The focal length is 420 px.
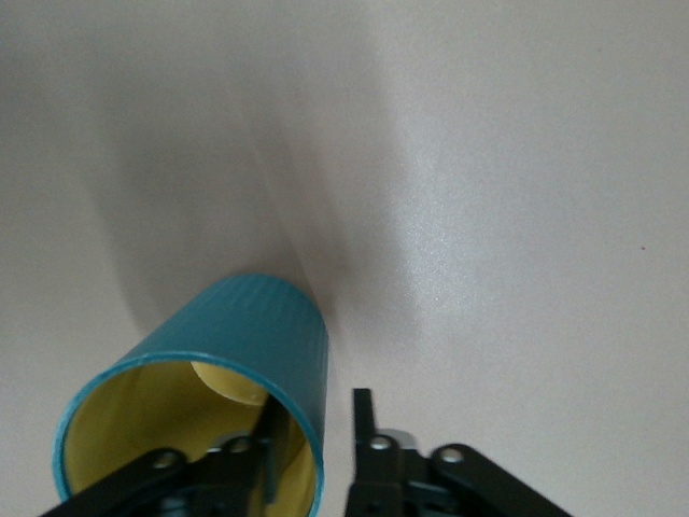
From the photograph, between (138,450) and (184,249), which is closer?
(138,450)

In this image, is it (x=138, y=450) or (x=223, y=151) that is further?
(x=223, y=151)

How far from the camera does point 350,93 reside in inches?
7.21

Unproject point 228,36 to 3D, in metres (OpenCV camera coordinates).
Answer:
(-0.051, -0.096, 0.178)

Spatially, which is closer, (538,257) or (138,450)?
(138,450)

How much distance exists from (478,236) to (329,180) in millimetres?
75

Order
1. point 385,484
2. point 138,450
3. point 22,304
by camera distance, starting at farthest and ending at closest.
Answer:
1. point 22,304
2. point 138,450
3. point 385,484

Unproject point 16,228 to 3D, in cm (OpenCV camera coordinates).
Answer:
(-15.8, -1.5, 19.8)

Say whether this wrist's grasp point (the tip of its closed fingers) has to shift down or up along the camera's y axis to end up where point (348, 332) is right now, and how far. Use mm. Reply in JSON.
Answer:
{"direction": "up", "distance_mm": 24}

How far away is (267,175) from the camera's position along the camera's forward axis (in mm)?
191

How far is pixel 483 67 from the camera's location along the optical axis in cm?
18.0

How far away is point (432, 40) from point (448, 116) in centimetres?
3.3

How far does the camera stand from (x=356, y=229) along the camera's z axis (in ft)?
0.65

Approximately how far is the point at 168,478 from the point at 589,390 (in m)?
0.21

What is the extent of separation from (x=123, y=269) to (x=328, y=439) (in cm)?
13.7

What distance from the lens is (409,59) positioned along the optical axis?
0.590 feet

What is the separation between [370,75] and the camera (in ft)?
0.60

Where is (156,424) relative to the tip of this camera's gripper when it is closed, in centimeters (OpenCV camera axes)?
(-6.5, 0.6, 0.0)

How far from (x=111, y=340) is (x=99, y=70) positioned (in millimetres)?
129

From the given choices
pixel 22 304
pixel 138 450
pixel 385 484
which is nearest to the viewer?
pixel 385 484

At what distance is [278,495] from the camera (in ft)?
0.47

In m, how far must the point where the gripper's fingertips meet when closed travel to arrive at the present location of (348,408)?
0.06

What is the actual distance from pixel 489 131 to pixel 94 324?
21.3cm

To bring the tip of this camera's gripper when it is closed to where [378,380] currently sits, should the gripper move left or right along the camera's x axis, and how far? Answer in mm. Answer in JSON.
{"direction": "right", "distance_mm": 27}

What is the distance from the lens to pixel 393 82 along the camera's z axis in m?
0.18

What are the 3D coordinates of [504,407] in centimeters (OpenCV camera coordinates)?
(8.3, 7.8, 21.9)

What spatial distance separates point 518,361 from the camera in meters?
0.21
